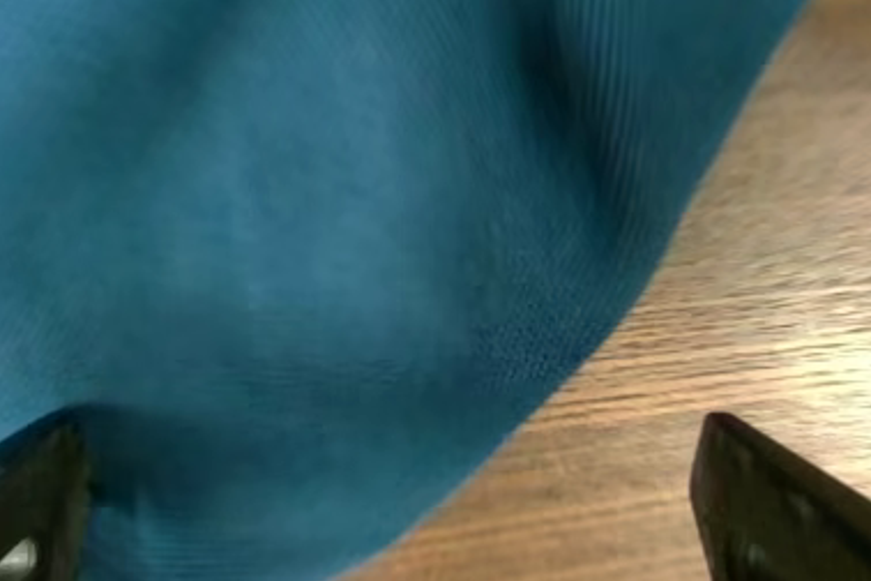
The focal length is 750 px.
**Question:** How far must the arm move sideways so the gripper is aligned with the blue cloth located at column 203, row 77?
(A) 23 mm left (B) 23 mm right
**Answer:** A

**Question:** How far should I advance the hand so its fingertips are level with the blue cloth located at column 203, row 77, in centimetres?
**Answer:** 1.8 cm

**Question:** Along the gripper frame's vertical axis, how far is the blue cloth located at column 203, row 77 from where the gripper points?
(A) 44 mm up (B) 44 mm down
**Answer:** A

